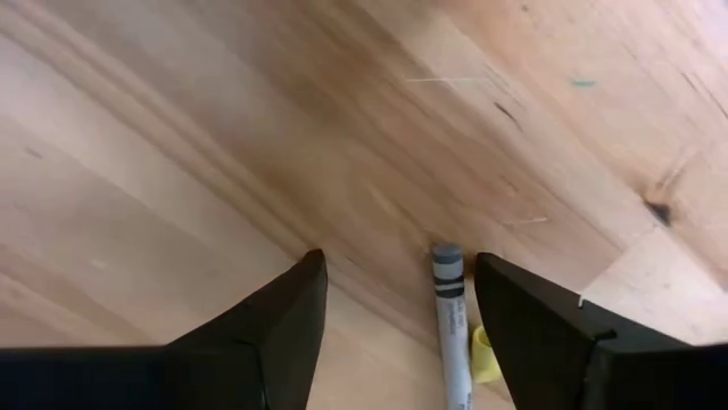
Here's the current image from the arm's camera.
What's the vertical misalignment between the gripper heading and the grey crayon located at 451,325, seen in the wrist cam? (in millimeters) Format: JSON Use signs: + is down.
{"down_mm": 17}
Find the left/right offset of the grey crayon located at 451,325 relative to the tips of the gripper. (in millimeters) Format: JSON Count right as positive.
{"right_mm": 13}
